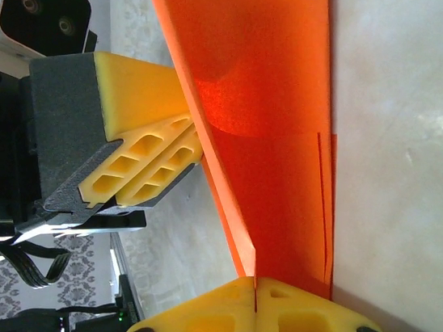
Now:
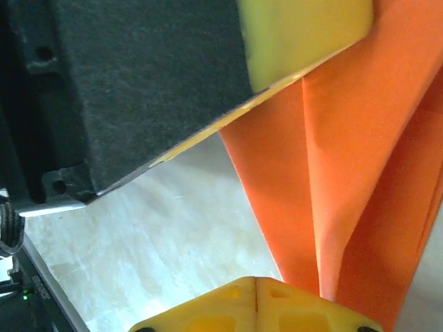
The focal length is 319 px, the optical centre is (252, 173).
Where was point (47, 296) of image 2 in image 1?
[135, 321]
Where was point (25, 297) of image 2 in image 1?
[120, 319]
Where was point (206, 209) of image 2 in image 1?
[220, 248]
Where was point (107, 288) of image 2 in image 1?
hidden
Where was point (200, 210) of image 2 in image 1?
[217, 249]
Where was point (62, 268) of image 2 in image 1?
[145, 296]
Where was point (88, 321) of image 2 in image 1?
out of view
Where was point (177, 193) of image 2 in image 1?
[204, 233]
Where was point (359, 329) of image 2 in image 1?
on the gripper
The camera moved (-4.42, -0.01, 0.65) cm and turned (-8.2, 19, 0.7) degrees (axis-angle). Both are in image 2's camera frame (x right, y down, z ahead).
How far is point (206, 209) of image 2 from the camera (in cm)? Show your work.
Same point in image 1: (220, 248)
Lens distortion: small
With the camera's turn undone = (220, 248) rotated by (8.2, -19, -0.7) degrees = (108, 206)
Shift in x = 108 - 206 = -98 px
Pixels from centre = 108 - 252 = -144 px
Depth = (focal length * move right - pixels from centre * move ahead) / shift = (319 * (-4.42) - (-144) * 0.65) / (-98) = (-1409.98 - (-93.6)) / (-98) = -1316.38 / (-98) = 13.4 cm
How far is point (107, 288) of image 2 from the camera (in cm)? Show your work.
Same point in image 1: hidden, so can't triangulate
Depth by eye ≈ 22.0 cm
